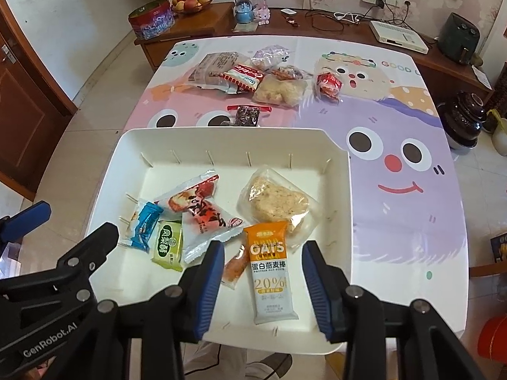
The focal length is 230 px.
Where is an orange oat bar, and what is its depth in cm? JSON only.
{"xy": [270, 267], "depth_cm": 25.6}
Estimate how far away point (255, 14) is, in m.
1.054
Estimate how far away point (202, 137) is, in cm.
30.3
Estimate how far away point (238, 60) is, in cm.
42.3
